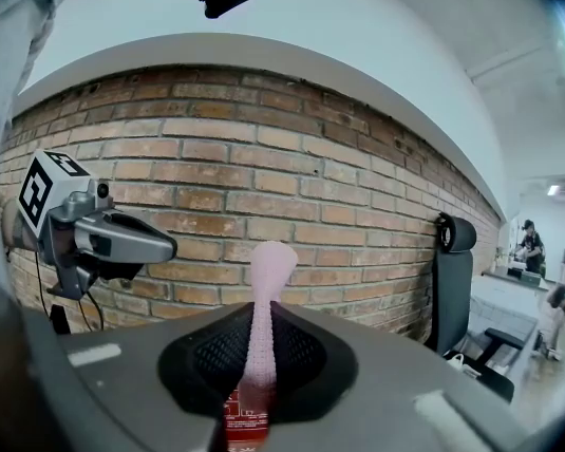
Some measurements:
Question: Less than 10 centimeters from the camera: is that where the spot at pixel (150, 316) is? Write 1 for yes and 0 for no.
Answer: 0

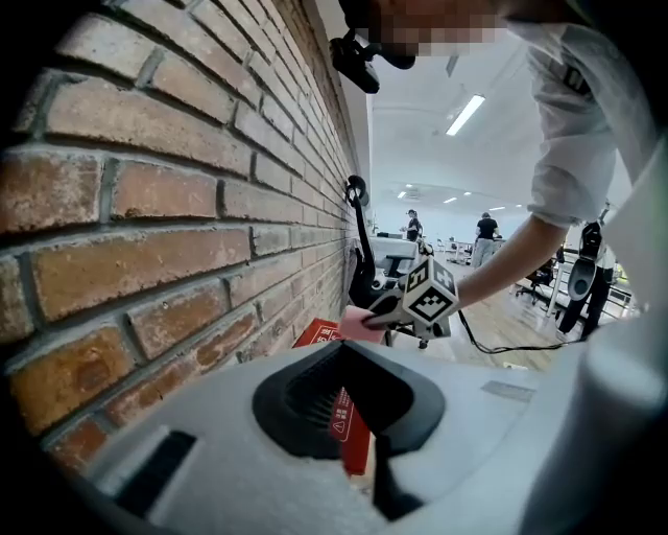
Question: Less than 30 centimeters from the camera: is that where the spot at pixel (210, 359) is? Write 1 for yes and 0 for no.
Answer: 1

